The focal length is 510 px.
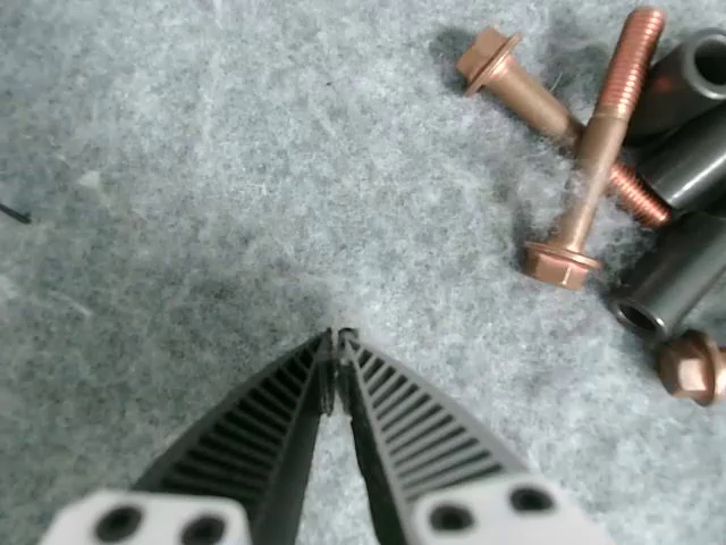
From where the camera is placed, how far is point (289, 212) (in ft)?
0.44

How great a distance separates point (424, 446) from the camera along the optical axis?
9.0 centimetres

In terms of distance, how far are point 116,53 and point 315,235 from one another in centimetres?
7.3

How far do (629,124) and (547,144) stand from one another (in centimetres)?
2.8

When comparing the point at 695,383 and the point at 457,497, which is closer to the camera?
the point at 457,497

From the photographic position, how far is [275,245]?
0.13m

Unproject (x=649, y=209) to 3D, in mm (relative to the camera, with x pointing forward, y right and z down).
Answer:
(144, 80, -18)

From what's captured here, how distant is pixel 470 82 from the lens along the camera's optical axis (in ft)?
0.46

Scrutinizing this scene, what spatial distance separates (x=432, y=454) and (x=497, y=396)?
5.1 centimetres

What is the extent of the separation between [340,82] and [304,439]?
0.09 meters

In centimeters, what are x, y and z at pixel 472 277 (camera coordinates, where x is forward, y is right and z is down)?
(13.6, 2.9, 0.1)

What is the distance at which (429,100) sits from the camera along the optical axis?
0.14m

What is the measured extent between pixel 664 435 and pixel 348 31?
138 millimetres

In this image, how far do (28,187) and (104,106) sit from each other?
0.03m

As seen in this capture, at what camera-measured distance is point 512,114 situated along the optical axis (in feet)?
0.47

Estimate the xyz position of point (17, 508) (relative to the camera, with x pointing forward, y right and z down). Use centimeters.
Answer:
(12.4, -8.4, 5.8)

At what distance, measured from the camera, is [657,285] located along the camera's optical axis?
136 mm

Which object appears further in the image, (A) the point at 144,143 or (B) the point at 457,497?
(A) the point at 144,143

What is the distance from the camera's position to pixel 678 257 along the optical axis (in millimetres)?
138

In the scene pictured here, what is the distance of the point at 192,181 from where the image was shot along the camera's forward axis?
0.13 metres

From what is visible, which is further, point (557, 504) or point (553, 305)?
point (553, 305)
